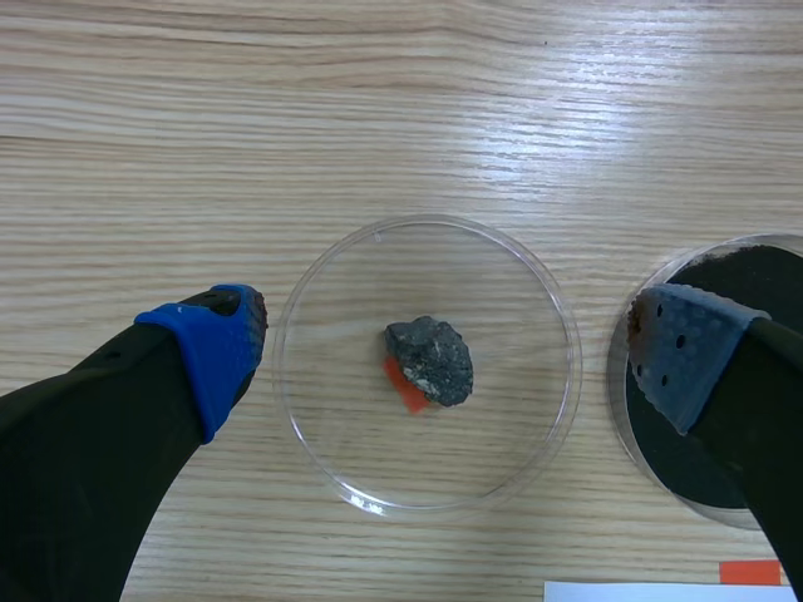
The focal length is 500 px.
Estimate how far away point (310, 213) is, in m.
0.157
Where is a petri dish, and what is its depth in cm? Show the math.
Position in the image: (439, 463)
Edge pixels: (360, 230), (496, 501)
Size in pixels = √((496 − 360)² + (501 − 230)²) = 303 px
Physical size ≈ 9.7 cm
Depth = focal length × physical size ÷ size in pixels = 500 × 9.7 ÷ 303 = 16.0 cm
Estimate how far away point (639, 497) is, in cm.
15.9
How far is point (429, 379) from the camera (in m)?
0.150
